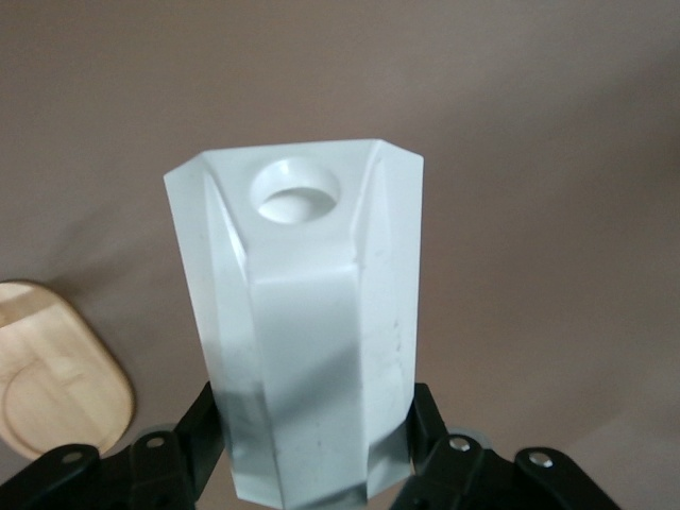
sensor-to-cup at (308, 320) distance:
10.4cm.
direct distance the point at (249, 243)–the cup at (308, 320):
2.4cm.
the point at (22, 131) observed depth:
40.7cm.
